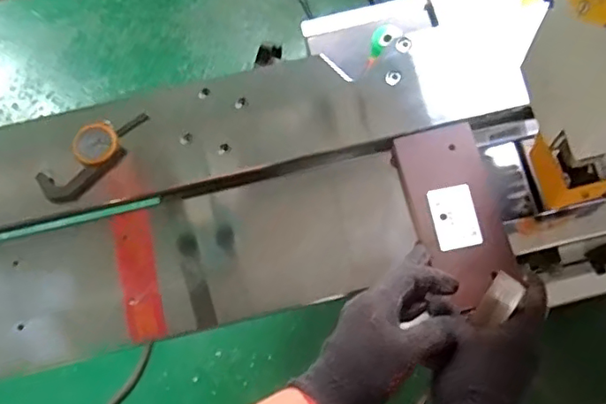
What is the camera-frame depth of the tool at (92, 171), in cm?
58.5
